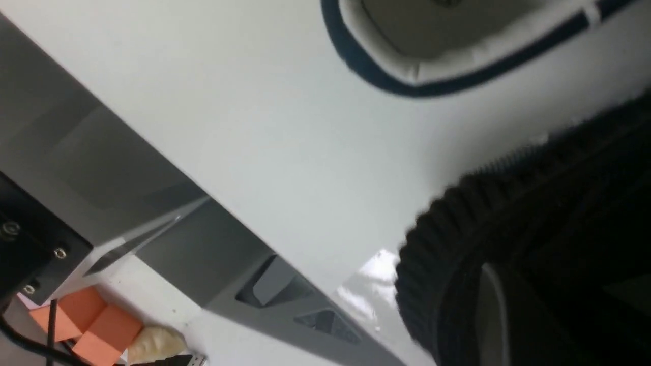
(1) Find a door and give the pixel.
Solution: door not visible
(2) How far from the camera would you say point 587,58 is? Round it. Say it as you would aloud.
Solution: seventeen centimetres
(3) Work out how far point 290,80 is from the camera's viewpoint. Round it. Say it as you would aloud.
Solution: nineteen centimetres
(4) is the camera less than 10 centimetres away from the white table near 305,153
Write 1 for yes and 0 for no.
Solution: 0
